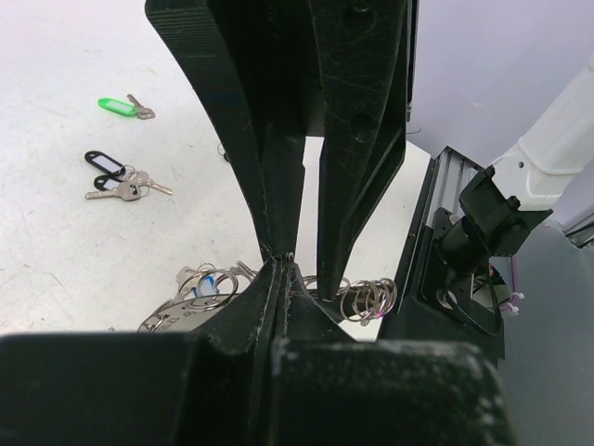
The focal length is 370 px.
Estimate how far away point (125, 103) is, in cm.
47.4
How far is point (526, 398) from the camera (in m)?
0.415
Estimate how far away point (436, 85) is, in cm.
66.6
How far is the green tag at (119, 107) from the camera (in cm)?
45.3
